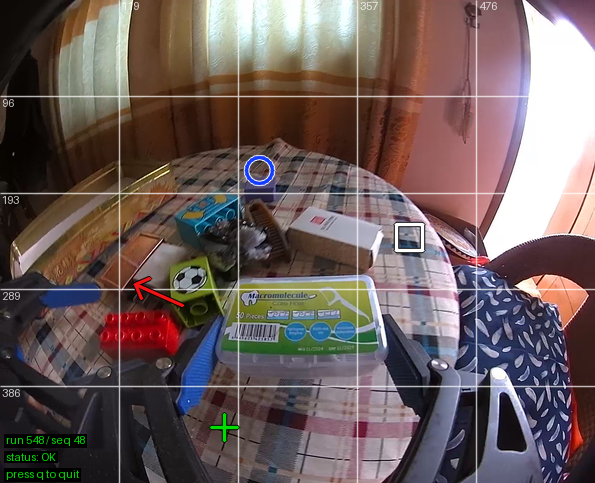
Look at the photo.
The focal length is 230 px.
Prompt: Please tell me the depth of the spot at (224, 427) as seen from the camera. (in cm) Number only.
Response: 9.4

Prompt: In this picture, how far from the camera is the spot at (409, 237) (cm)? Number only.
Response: 21.9

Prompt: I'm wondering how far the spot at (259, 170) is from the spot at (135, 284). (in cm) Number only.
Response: 27.0

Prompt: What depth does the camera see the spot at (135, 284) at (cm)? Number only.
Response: 16.9

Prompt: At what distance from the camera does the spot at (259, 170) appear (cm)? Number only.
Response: 36.2

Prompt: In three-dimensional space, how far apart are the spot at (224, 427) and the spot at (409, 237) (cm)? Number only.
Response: 22.9

